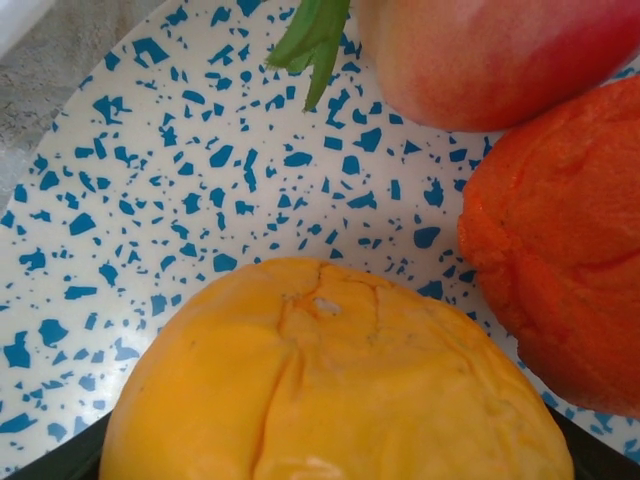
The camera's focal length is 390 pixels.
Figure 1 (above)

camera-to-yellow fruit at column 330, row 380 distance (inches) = 2
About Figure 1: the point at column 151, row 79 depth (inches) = 4
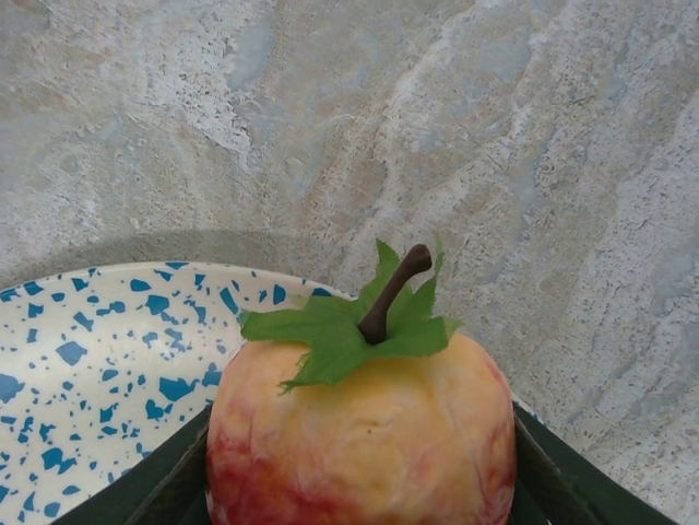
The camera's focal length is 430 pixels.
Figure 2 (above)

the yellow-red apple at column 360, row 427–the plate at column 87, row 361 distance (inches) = 3
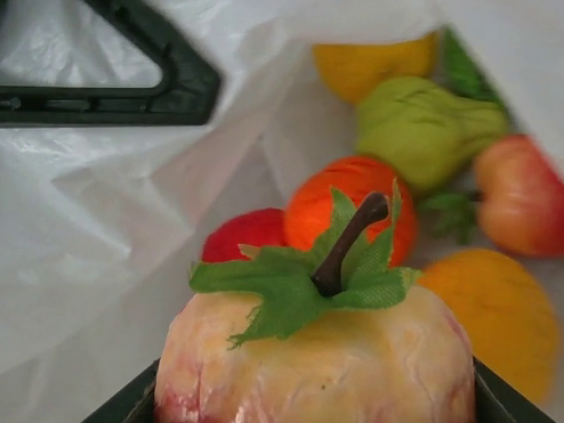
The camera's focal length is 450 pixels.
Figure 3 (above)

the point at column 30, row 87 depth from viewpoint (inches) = 5
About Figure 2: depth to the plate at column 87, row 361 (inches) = 4
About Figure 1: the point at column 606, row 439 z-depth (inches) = 4
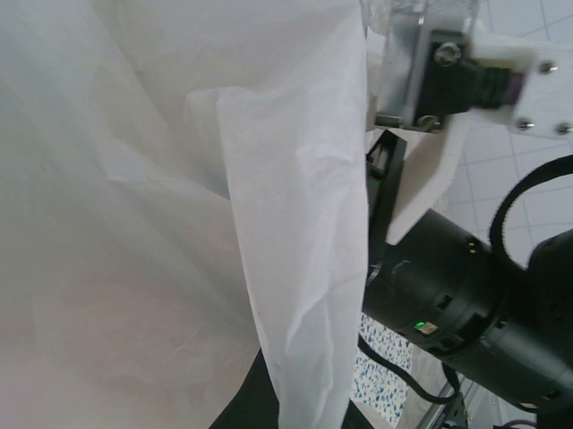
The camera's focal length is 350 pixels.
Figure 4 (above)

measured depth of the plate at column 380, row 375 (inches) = 16
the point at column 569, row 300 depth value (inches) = 5
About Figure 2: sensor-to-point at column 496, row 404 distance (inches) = 3
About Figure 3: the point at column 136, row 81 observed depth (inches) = 5
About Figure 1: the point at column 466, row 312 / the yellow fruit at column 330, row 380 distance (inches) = 2
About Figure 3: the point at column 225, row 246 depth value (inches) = 9
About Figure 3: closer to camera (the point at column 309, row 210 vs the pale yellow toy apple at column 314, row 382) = pale yellow toy apple at column 314, row 382
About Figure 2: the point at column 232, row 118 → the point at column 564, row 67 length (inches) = 4
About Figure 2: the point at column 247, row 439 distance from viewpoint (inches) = 3
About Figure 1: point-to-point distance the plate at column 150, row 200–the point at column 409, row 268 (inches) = 3
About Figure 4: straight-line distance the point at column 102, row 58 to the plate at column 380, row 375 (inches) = 16
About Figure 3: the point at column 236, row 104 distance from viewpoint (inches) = 5
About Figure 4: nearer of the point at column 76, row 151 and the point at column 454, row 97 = point at column 454, row 97
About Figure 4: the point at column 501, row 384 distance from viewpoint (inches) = 6
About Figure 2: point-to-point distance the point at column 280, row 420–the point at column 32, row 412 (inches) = 3
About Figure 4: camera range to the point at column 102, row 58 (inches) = 9
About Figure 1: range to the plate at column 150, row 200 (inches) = 4
